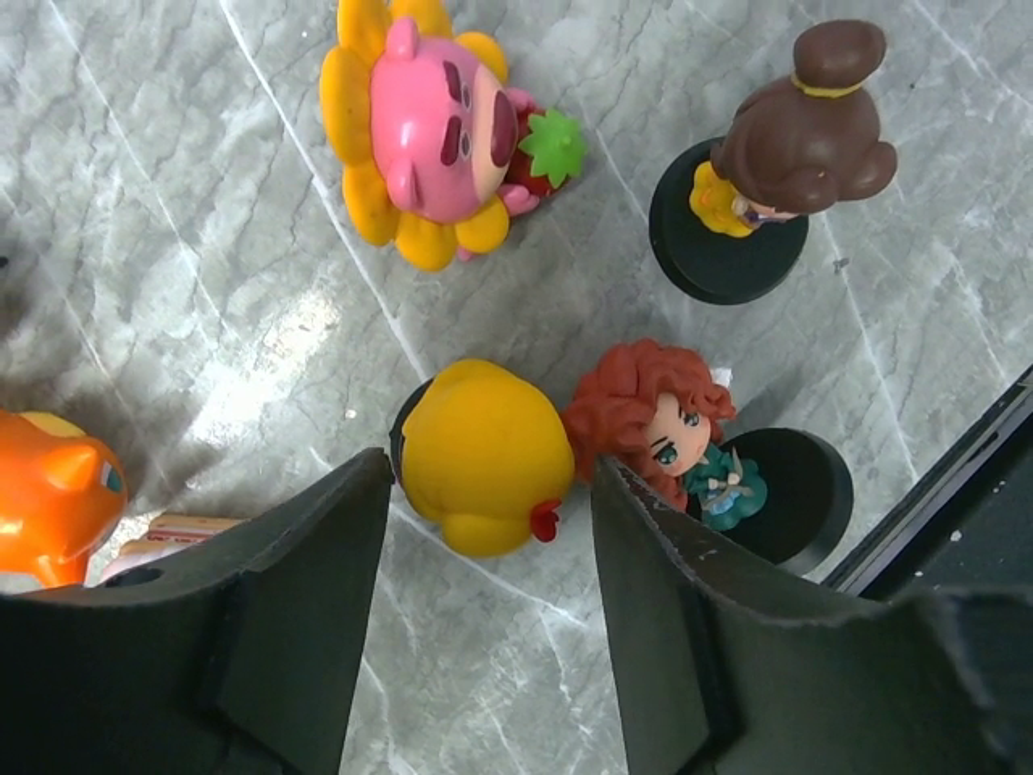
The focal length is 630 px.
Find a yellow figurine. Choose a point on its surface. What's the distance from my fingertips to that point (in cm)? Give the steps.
Where the fingertips would meet: pixel (489, 466), depth: about 14.9 cm
Yellow figurine: pixel (486, 452), depth: about 12.6 cm
Forward = object depth - fingertip depth = 12.6 - 14.9 = -2.3 cm
Right of the fingertips: about 0.0 cm
Down from the fingertips: about -0.5 cm
Total distance = sqrt(forward^2 + right^2 + down^2) = sqrt((-2.3)^2 + 0.0^2 + (-0.5)^2) = 2.4 cm
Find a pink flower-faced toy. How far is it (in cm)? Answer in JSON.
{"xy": [428, 129], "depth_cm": 12.0}
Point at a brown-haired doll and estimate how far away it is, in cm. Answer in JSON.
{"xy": [801, 152], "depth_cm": 12.7}
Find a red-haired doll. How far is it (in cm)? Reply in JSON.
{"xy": [651, 407], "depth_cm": 15.2}
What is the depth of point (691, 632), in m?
0.064
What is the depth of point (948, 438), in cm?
19.8
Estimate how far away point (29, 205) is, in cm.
16.6
